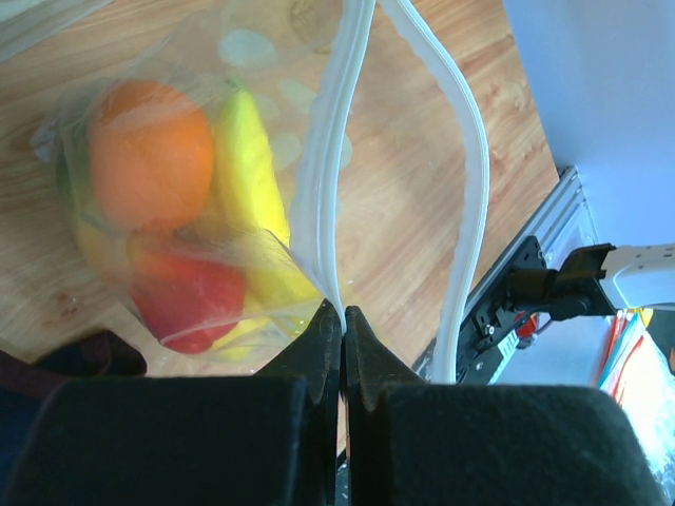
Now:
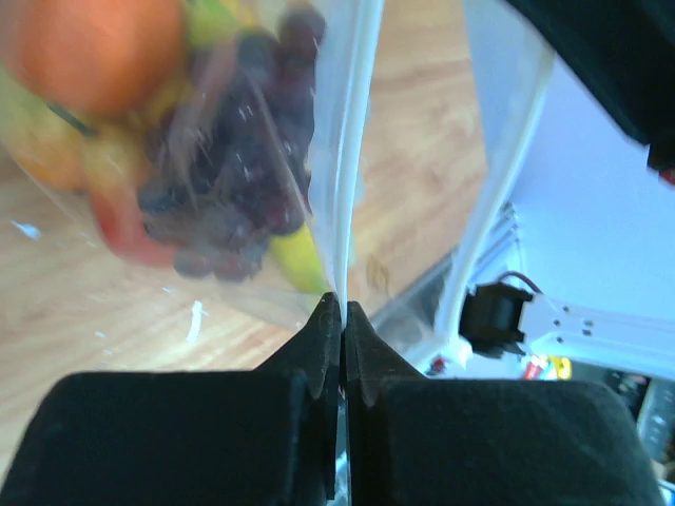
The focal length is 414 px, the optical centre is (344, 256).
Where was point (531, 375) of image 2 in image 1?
[617, 332]
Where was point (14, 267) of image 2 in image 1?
hidden
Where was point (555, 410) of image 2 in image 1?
on the gripper
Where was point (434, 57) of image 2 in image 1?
[477, 44]
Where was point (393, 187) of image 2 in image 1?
[461, 182]
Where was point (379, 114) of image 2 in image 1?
[436, 117]
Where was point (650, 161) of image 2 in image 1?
moved
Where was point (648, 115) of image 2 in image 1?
moved
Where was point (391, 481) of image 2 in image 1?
on the gripper
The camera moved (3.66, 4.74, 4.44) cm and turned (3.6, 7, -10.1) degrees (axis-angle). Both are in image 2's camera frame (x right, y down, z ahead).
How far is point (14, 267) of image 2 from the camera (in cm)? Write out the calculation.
Same point in image 1: hidden, so can't triangulate
Depth by eye ~ 26.4 cm
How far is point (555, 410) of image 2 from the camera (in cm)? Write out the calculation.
Same point in image 1: it moves with the camera, so can't triangulate
Depth by eye ~ 3.3 cm
